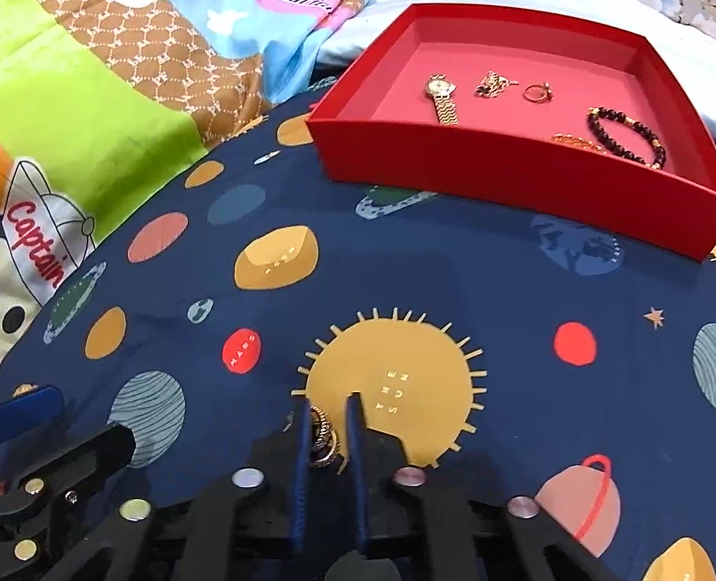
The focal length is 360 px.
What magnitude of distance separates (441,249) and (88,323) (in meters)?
0.211

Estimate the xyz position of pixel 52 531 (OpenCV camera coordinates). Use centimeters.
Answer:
(-8.1, 6.3, 5.5)

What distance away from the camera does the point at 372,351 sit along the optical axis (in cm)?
14.1

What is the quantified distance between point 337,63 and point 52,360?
41.7cm

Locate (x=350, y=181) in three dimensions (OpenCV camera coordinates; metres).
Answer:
(-0.004, -0.067, 0.217)

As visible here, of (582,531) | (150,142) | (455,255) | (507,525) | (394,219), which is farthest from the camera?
(150,142)

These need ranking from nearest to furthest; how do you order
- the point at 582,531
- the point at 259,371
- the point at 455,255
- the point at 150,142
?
1. the point at 582,531
2. the point at 259,371
3. the point at 455,255
4. the point at 150,142

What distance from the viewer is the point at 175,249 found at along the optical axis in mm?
210

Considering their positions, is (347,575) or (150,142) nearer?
(347,575)

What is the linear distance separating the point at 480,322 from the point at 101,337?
0.657 feet

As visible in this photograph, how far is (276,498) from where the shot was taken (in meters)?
0.071

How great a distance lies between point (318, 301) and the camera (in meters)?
0.162

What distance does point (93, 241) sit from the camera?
25.2 centimetres

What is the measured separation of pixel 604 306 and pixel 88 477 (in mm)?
207

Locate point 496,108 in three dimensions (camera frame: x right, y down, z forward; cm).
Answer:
(10.4, -13.6, 23.4)

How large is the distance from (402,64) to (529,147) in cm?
20.5

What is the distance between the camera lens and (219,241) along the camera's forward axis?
205mm

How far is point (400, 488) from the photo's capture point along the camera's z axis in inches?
2.86

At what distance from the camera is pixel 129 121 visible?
253 millimetres

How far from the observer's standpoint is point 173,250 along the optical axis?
0.691 ft

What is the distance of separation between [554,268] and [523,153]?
54 millimetres

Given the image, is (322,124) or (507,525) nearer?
(507,525)

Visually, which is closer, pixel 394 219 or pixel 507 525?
pixel 507 525
